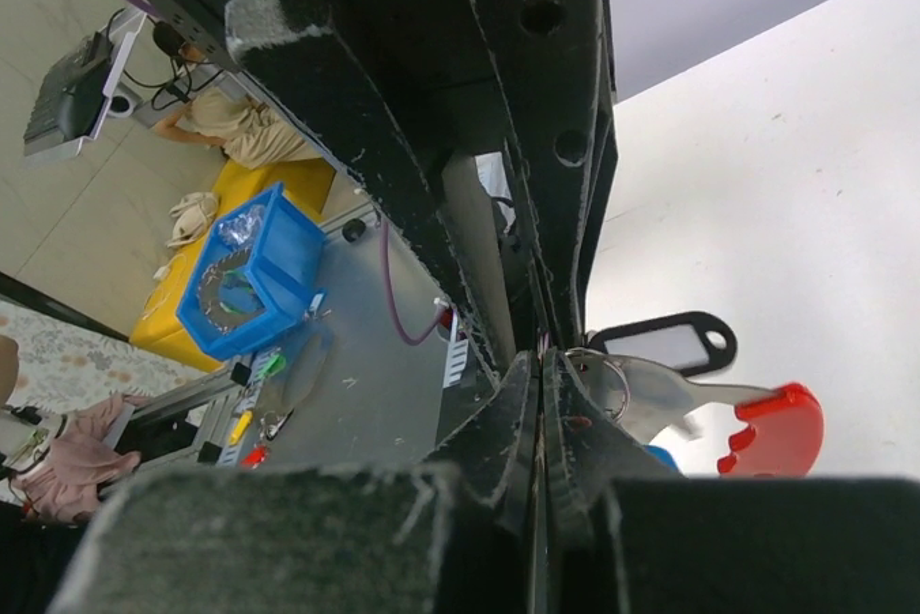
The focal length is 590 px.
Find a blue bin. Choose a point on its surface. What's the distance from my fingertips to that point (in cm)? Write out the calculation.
Where the fingertips would meet: at (542, 362), depth ~ 14.9 cm
Blue bin: at (281, 270), depth ~ 85.2 cm
Forward = object depth - fingertip depth = 85.2 - 14.9 = 70.3 cm
Right of the fingertips ~ -38.7 cm
Down from the fingertips ~ -5.0 cm
Straight-line distance = sqrt(forward**2 + right**2 + down**2) = sqrt(70.3**2 + (-38.7)**2 + (-5.0)**2) = 80.4 cm
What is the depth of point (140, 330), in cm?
242.2
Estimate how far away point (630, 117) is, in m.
0.735
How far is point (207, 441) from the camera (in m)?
0.777
